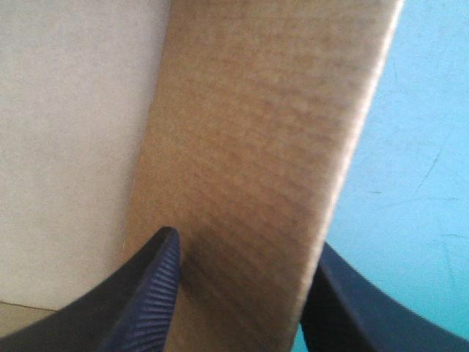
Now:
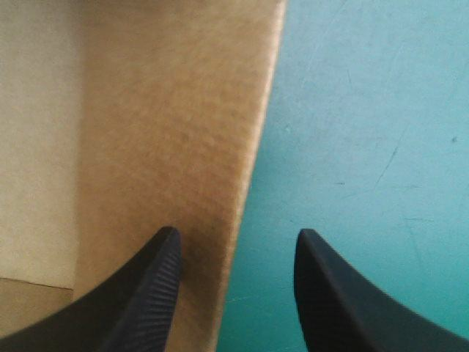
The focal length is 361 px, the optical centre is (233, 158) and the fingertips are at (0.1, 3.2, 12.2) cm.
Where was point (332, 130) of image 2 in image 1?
[372, 131]
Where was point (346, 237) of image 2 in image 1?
[378, 254]
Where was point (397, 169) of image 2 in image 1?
[437, 179]
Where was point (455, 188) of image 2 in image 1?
out of view
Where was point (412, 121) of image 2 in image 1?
[457, 125]
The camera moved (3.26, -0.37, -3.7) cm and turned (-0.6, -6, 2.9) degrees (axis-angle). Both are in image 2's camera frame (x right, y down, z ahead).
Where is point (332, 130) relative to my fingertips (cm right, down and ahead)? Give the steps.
Same point in image 1: (372, 131)
Lens distortion: small
Corrected for the turn = (372, 131) rotated by (0.6, 6, -2.9) degrees = (416, 117)
Disparity in x = 416 - 332 = 84 px
Pixels from centre = 416 - 233 = 183 px
Depth = (focal length · move right - pixels from centre · move ahead) / disparity = (361 · 3.26 - 183 · (-3.7)) / 84 = (1176.86 - (-677.1)) / 84 = 1853.96 / 84 = 22.1 cm
Right of the camera = (x - centre x) · depth / focal length = (332 - 233) · 22.1 / 361 = 6.1 cm
Down from the camera = (y - centre y) · depth / focal length = (130 - 158) · 22.1 / 361 = -1.7 cm
Offset = (right, down, depth) - fingertips = (6.1, -1.7, 22.1) - (0.1, 3.2, 12.2) = (6.0, -4.9, 9.9) cm
If I closed now, would that point be between the fingertips? no
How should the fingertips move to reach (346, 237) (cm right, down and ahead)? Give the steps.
Same point in image 1: (378, 254)
Lens distortion: small
Corrected for the turn = (378, 254) rotated by (0.6, 6, -2.9) degrees = (428, 246)
Disparity in x = 428 - 346 = 82 px
Pixels from centre = 428 - 233 = 195 px
Depth = (focal length · move right - pixels from centre · move ahead) / disparity = (361 · 3.26 - 195 · (-3.7)) / 82 = (1176.86 - (-721.5)) / 82 = 1898.36 / 82 = 23.2 cm
Right of the camera = (x - centre x) · depth / focal length = (346 - 233) · 23.2 / 361 = 7.3 cm
Down from the camera = (y - centre y) · depth / focal length = (237 - 158) · 23.2 / 361 = 5.1 cm
Offset = (right, down, depth) - fingertips = (7.3, 5.1, 23.2) - (0.1, 3.2, 12.2) = (7.2, 1.9, 11.0) cm
If I closed now, would that point be between the fingertips? no
